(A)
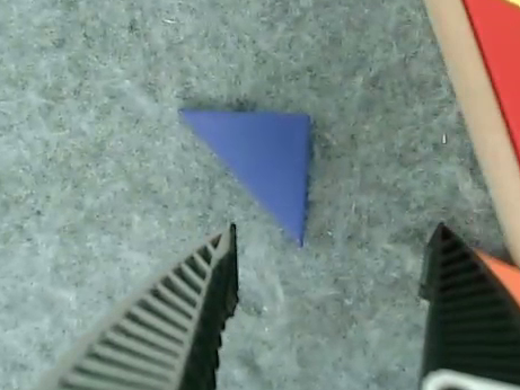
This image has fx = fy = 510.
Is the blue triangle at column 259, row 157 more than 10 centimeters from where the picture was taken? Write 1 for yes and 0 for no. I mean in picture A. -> 1
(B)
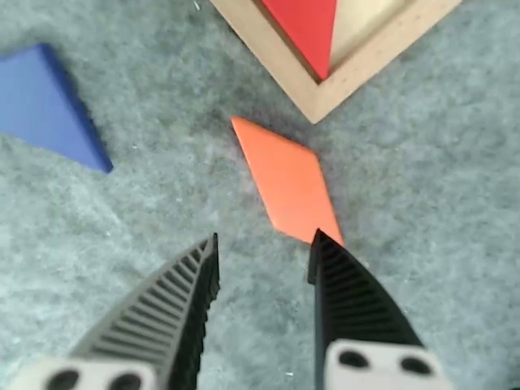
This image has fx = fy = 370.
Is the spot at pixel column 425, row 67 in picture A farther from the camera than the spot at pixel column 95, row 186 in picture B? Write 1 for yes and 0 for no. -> 1
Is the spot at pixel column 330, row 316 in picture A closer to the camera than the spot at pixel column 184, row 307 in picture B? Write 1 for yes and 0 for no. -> 0
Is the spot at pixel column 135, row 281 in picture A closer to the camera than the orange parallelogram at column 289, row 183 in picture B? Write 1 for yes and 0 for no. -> 0
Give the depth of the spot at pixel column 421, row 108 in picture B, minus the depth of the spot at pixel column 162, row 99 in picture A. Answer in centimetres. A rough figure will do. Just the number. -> -5
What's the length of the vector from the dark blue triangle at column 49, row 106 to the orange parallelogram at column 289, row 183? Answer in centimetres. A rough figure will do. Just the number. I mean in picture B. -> 9
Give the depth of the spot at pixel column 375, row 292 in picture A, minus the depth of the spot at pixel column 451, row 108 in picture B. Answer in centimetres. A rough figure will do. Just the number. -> 5
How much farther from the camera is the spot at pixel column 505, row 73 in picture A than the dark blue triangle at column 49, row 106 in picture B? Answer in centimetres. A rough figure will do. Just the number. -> 5
